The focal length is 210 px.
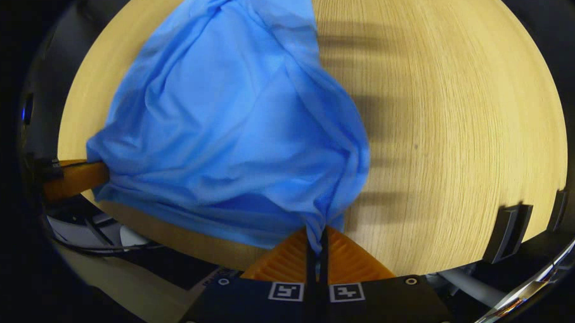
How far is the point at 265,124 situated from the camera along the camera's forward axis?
148mm

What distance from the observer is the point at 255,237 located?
0.501 feet

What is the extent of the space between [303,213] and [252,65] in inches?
5.46

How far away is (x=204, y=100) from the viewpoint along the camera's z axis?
163 millimetres

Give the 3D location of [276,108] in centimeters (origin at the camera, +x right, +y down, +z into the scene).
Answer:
(-0.9, -4.4, 14.7)

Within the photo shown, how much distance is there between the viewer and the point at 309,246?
11.8 centimetres

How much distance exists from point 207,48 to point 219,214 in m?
0.178

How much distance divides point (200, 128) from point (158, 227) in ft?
0.454

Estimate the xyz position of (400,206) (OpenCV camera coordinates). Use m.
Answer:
(0.085, 0.041, 0.136)

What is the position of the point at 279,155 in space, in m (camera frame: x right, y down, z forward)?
(-0.006, -0.005, 0.146)

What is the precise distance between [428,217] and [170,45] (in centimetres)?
32.0

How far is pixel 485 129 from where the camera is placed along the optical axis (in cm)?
12.1

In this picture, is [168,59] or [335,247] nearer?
[335,247]

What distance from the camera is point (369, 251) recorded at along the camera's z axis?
0.456ft

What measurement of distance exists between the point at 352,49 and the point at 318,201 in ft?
0.489

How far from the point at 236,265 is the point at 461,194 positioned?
213mm

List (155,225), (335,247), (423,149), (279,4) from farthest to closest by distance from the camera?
1. (155,225)
2. (279,4)
3. (423,149)
4. (335,247)

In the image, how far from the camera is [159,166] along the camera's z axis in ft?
0.562

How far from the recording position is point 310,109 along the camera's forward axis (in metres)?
0.143

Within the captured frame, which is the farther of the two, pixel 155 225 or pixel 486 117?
pixel 155 225

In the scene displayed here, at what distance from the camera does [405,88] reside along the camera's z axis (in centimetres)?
13.9

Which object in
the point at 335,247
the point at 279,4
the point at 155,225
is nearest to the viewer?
the point at 335,247

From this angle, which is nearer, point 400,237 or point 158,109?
point 400,237
